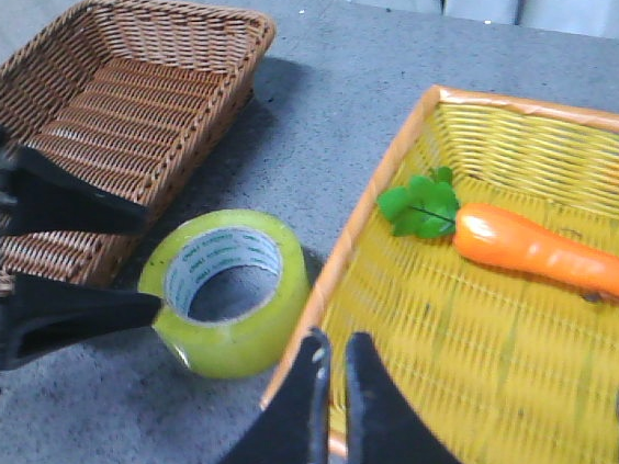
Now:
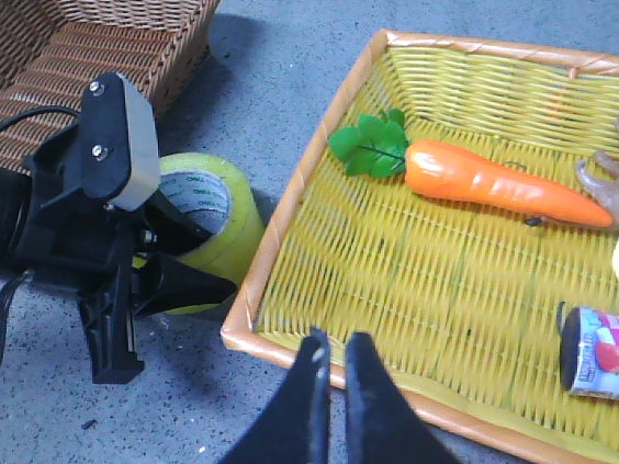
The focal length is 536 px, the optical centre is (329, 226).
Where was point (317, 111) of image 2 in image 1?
[361, 161]
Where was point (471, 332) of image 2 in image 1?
[523, 414]
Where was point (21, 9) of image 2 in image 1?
[69, 44]
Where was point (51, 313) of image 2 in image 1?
[81, 362]
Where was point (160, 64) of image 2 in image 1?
[207, 110]
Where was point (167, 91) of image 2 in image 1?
[210, 135]
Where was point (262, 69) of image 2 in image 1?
[306, 115]
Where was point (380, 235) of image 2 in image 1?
[426, 300]
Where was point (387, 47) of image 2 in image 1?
[439, 104]
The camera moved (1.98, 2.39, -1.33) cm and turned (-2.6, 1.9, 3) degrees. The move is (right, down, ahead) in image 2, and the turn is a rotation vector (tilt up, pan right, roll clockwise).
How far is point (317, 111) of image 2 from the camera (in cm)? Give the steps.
Same point in image 1: (361, 161)
Lens distortion: small
Without the rotation = (361, 161) rotated by (2.6, -1.9, -3) degrees = (339, 135)
Disparity in y = 135 - 111 = 24 px
Pixels from centre = 135 - 226 = -91 px
Depth = (focal length * move down - pixels from centre * move ahead) / disparity = (536 * 2.39 - (-91) * (-1.33)) / 24 = (1281.04 - 121.03) / 24 = 1160.01 / 24 = 48.3 cm
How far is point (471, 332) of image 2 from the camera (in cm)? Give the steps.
Same point in image 1: (523, 414)
Lens distortion: small
Without the rotation = (523, 414) rotated by (2.6, -1.9, -3) degrees = (509, 376)
Disparity in y = 376 - 332 = 44 px
Pixels from centre = 376 - 226 = 150 px
Depth = (focal length * move down - pixels from centre * move ahead) / disparity = (536 * 2.39 - 150 * (-1.33)) / 44 = (1281.04 - (-199.5)) / 44 = 1480.54 / 44 = 33.6 cm
